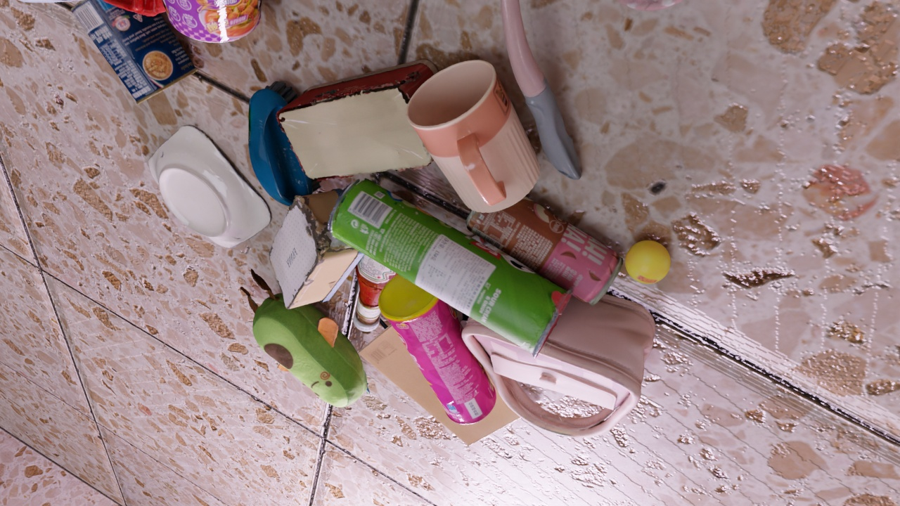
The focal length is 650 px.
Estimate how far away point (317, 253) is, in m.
0.731
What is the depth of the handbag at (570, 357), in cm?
73.1
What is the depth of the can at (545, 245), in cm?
62.4
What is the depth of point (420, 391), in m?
0.858
